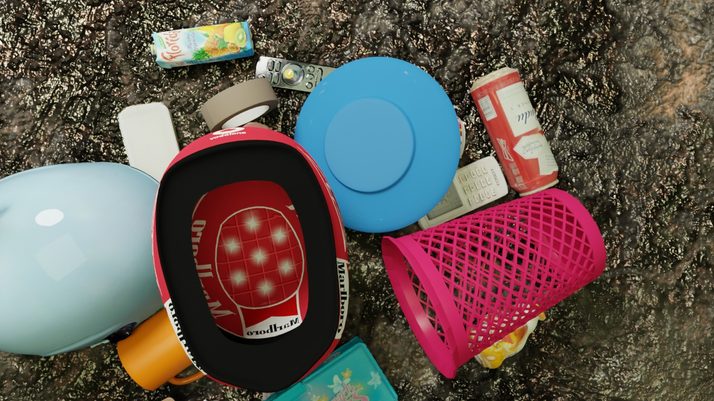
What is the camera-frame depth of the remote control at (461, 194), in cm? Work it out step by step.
Edge pixels: (417, 222), (506, 182)
Real span across the line of sight ≈ 13.4 cm
Apparent span = √((506 − 417)² + (222 − 182)²) = 98 px
Focal length ≈ 510 px
Depth = focal length × real span / apparent span = 510 × 13.4 / 98 = 69.7 cm
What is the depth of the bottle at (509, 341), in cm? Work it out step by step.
Edge pixels: (478, 362), (545, 318)
Real span across the line of sight ≈ 10.9 cm
Apparent span = √((545 − 478)² + (362 − 318)²) = 80 px
Depth = focal length × real span / apparent span = 510 × 10.9 / 80 = 69.5 cm
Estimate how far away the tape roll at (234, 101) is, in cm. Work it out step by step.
Edge pixels: (204, 119), (273, 90)
Real span across the line of sight ≈ 9.5 cm
Apparent span = √((273 − 204)² + (119 − 90)²) = 75 px
Depth = focal length × real span / apparent span = 510 × 9.5 / 75 = 64.6 cm
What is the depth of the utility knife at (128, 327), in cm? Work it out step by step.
Edge pixels: (92, 347), (163, 308)
Real span across the line of sight ≈ 10.6 cm
Apparent span = √((163 − 92)² + (347 − 308)²) = 81 px
Depth = focal length × real span / apparent span = 510 × 10.6 / 81 = 66.7 cm
